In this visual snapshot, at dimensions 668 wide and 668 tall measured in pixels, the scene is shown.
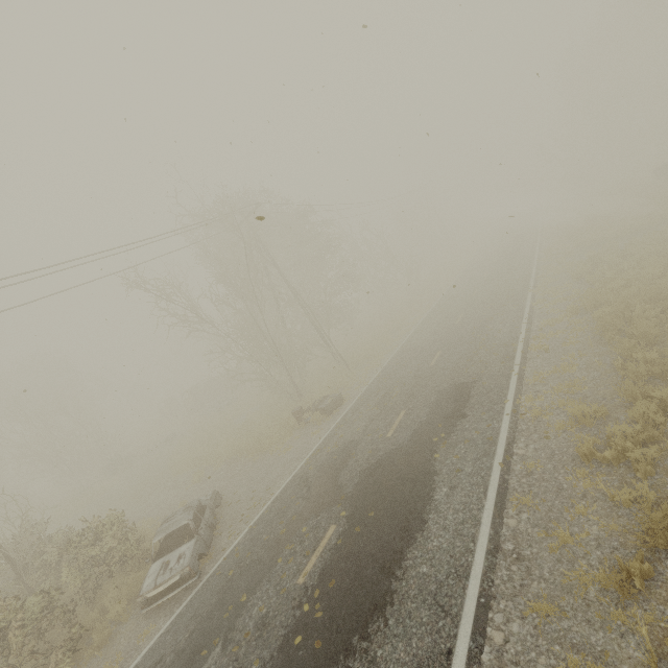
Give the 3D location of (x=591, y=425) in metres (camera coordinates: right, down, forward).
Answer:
(5.79, 2.05, 7.51)

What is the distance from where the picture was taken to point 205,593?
857 centimetres

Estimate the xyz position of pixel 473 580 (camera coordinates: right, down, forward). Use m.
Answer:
(2.33, 4.12, 5.58)

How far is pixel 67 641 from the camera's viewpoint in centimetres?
874

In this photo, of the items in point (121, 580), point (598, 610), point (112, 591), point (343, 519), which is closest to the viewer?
point (598, 610)

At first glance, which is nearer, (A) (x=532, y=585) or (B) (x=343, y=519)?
(A) (x=532, y=585)

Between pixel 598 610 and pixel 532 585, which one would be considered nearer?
pixel 598 610

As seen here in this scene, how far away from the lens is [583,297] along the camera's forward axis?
12.8 meters

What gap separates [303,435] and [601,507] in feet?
38.2

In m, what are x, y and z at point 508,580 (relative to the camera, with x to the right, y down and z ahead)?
(2.85, 4.02, 5.44)

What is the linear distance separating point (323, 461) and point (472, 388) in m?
5.74

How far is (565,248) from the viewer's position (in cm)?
2291

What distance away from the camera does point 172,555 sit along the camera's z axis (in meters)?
9.97

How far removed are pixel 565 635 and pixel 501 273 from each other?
23.3 m

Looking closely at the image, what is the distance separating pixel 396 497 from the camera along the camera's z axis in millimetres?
8188

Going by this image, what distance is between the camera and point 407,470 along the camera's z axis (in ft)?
29.3

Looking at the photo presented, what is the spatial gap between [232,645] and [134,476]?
77.2 ft

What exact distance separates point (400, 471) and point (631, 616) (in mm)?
5145

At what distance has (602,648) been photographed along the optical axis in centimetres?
420

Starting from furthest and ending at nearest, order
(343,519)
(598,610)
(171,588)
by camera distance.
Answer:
(171,588) > (343,519) > (598,610)
